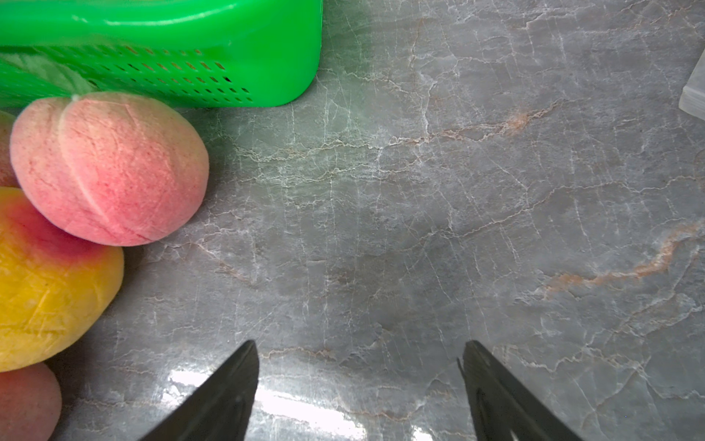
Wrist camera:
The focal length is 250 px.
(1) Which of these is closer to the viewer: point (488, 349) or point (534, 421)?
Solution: Point (534, 421).
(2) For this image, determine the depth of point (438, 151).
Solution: 7 in.
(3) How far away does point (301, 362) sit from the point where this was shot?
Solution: 6 in.
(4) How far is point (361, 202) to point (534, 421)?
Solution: 5 in.
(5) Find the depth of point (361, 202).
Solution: 6 in.
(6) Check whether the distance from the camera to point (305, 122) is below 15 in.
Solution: Yep.
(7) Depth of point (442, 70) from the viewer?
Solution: 7 in.
